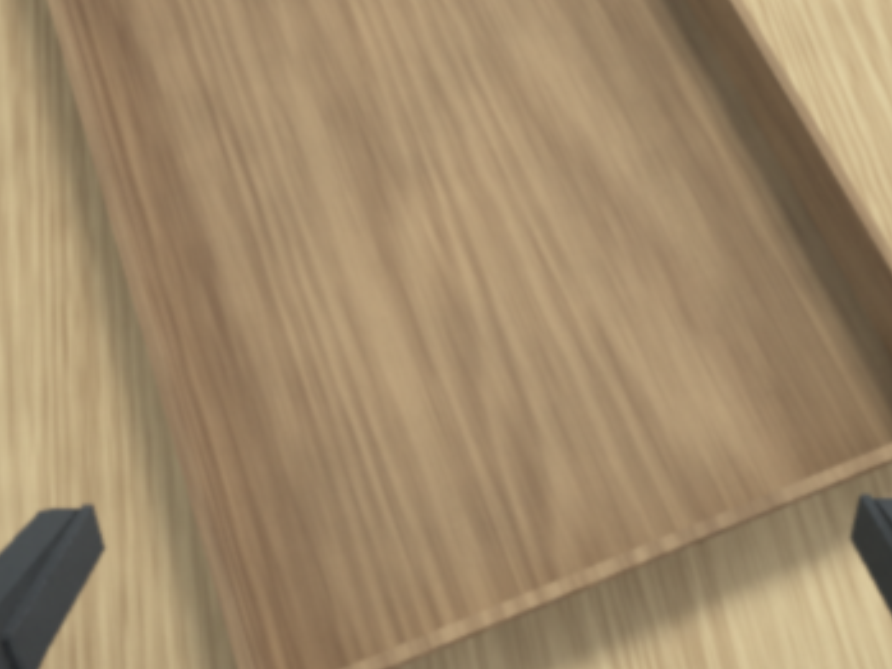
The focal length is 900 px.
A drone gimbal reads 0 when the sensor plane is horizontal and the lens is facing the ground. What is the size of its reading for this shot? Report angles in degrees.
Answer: 21 degrees
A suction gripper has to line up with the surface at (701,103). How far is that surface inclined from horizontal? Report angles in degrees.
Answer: 0 degrees
